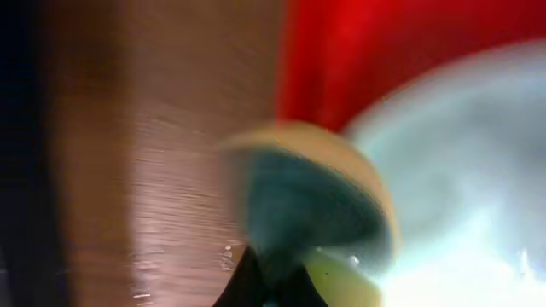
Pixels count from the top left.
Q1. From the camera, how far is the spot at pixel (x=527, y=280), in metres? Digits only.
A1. 0.120

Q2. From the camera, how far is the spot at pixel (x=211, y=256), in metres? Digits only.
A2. 0.145

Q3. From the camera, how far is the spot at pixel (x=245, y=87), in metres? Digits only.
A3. 0.122

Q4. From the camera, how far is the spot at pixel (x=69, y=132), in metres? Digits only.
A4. 0.140

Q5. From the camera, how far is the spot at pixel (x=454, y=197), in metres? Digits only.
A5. 0.114

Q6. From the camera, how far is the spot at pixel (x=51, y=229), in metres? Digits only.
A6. 0.156

